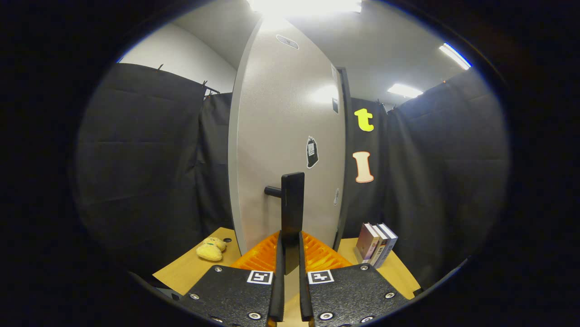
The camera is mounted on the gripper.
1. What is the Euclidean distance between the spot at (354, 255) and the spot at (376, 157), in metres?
1.012 m
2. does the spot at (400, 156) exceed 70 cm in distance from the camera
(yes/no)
yes
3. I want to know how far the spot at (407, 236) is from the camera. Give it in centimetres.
74.9 cm
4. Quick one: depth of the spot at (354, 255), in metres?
0.586 m
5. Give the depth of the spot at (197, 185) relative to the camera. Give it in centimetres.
99.4 cm
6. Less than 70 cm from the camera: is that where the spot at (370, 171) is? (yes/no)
no
